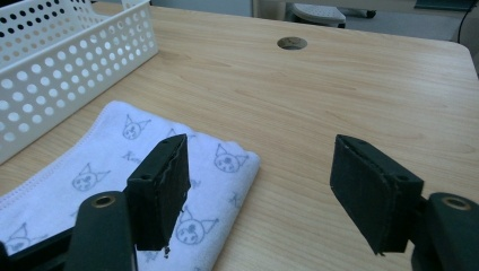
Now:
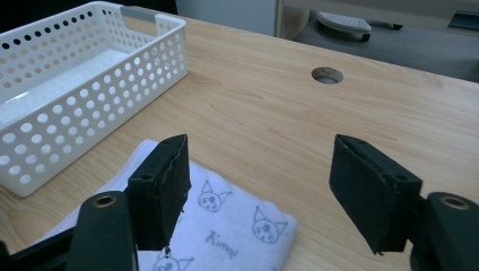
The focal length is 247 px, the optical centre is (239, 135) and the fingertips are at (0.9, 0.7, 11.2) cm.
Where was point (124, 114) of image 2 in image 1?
[95, 88]
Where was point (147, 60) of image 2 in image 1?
[113, 34]
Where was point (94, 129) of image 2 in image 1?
[64, 100]
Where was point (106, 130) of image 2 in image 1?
[77, 103]
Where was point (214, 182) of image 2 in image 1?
[178, 128]
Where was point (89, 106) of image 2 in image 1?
[57, 76]
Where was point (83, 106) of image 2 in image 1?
[49, 76]
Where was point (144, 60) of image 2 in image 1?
[110, 33]
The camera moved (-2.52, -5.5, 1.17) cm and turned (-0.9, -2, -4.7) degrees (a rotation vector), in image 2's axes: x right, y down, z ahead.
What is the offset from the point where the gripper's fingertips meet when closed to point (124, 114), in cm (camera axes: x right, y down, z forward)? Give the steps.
Same point in image 1: (95, 88)
Lens distortion: small
With the camera's turn undone = (95, 88) rotated by (0.9, 2, 4.7) degrees = (110, 74)
Shift in y = 74 - 114 = -40 px
Pixels from centre = 74 - 135 = -61 px
Depth = (focal length × move down - pixels from centre × move ahead) / shift = (247 × (-5.5) - (-61) × 1.17) / (-40) = (-1358.5 - (-71.37)) / (-40) = -1287.13 / (-40) = 32.2 cm
Right of the camera = (x - centre x) × depth / focal length = (124 - 239) × 32.2 / 247 = -15.0 cm
Down from the camera = (y - centre y) × depth / focal length = (114 - 135) × 32.2 / 247 = -2.7 cm
From the fingertips = (right, down, depth) - fingertips = (-15.0, -2.7, 32.2) - (0.9, 0.7, 11.2) = (-15.9, -3.4, 21.0) cm
Between the fingers? no
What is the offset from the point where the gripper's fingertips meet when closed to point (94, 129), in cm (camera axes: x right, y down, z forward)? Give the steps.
Same point in image 1: (64, 100)
Lens distortion: small
With the camera's turn undone = (64, 100) rotated by (0.9, 2, 4.7) degrees = (80, 83)
Shift in y = 83 - 129 = -46 px
Pixels from centre = 83 - 135 = -52 px
Depth = (focal length × move down - pixels from centre × move ahead) / shift = (247 × (-5.5) - (-52) × 1.17) / (-46) = (-1358.5 - (-60.84)) / (-46) = -1297.66 / (-46) = 28.2 cm
Right of the camera ≈ -16.7 cm
Down from the camera ≈ -0.7 cm
From the fingertips = (right, down, depth) - fingertips = (-16.7, -0.7, 28.2) - (0.9, 0.7, 11.2) = (-17.6, -1.4, 17.0) cm
Between the fingers? no
